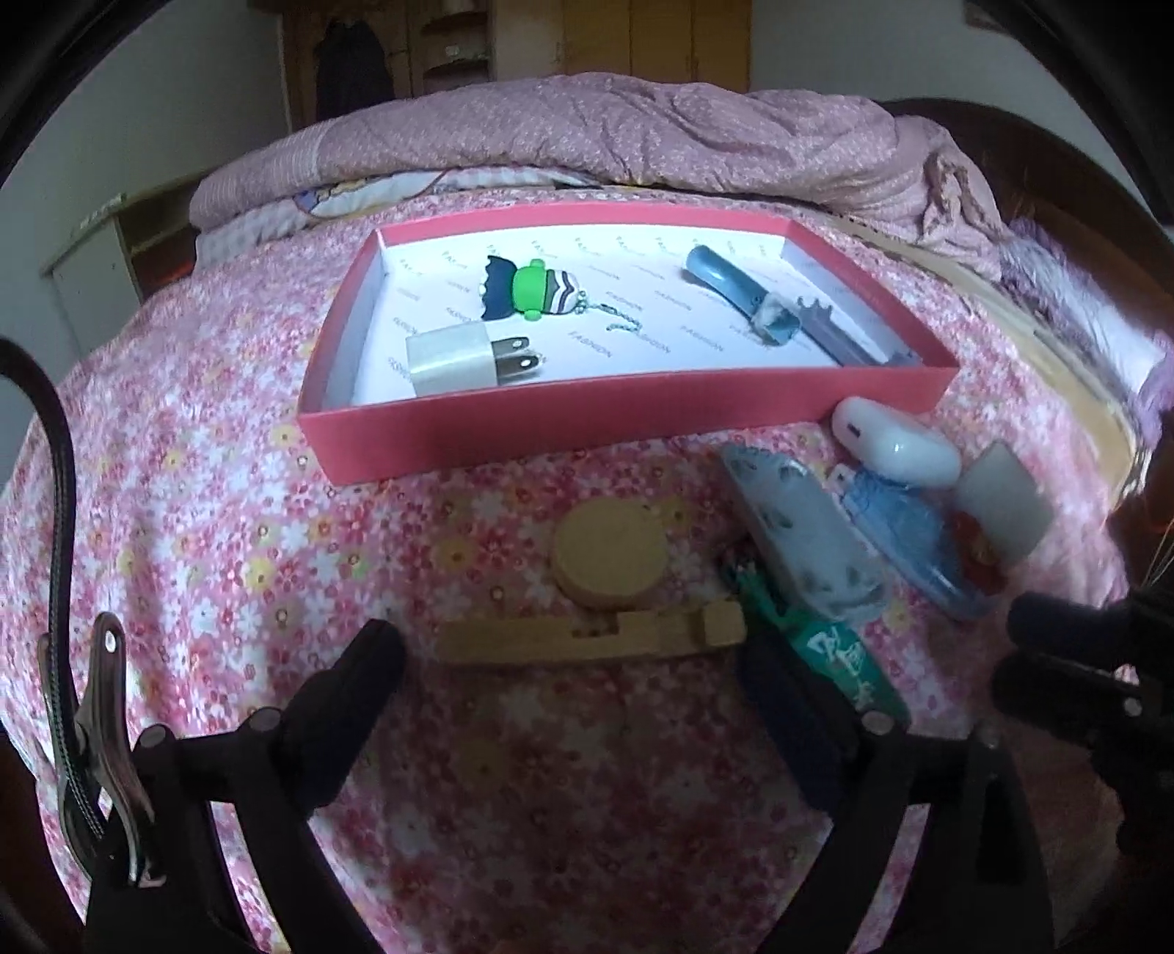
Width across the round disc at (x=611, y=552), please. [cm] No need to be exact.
Approximately 3 centimeters.

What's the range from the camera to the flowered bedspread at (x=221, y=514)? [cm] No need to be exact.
That's 13 centimeters.

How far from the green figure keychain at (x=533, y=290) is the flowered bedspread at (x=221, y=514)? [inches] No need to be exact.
Around 6 inches.

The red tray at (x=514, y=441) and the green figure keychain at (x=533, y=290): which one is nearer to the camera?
The nearer one is the red tray.

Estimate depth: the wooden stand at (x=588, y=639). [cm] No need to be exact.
It's about 10 centimeters away.

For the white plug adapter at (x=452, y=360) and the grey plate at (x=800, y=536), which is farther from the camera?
That would be the white plug adapter.

